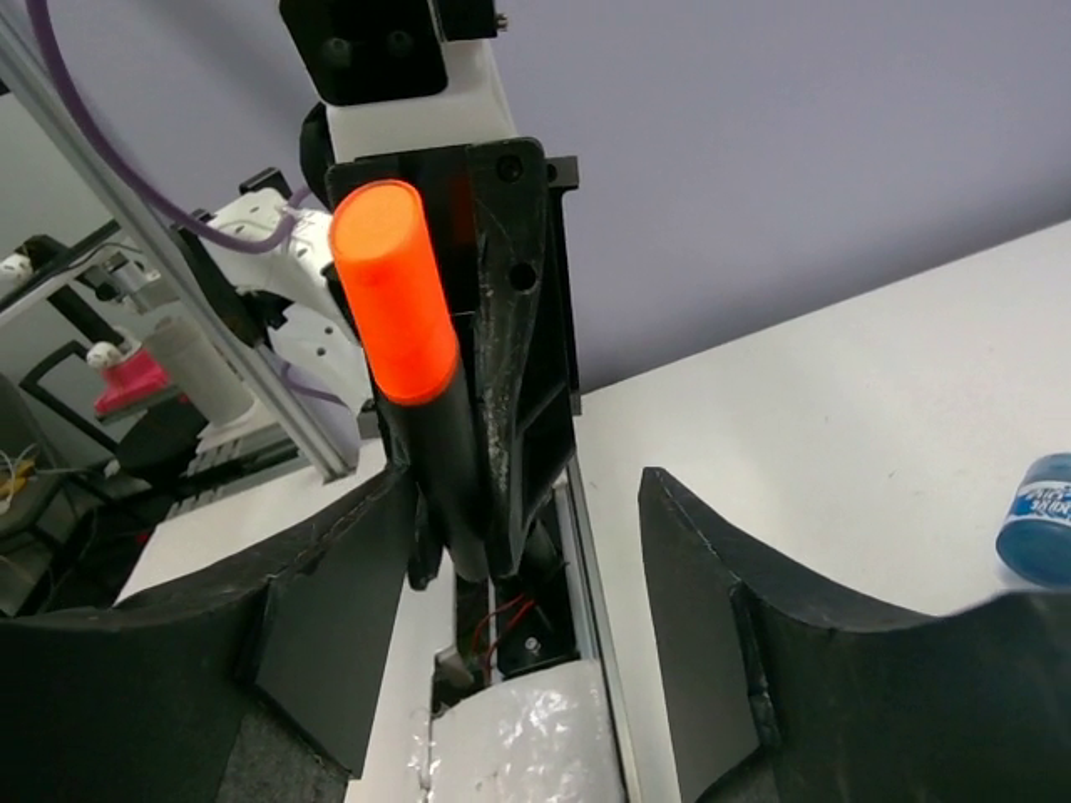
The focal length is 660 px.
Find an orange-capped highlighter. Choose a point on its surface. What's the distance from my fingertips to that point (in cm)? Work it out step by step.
Where the fingertips would meet: at (524, 481), depth ≈ 14.9 cm
Orange-capped highlighter: at (380, 241), depth ≈ 11.5 cm
Forward = object depth - fingertip depth = 11.5 - 14.9 = -3.4 cm
Right of the fingertips ≈ -2.4 cm
Down from the fingertips ≈ -4.6 cm
Distance = √(forward² + right² + down²) = √((-3.4)² + (-2.4)² + (-4.6)²) = 6.2 cm
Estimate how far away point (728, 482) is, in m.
0.608
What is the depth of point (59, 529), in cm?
243.6
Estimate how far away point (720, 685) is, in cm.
7.7
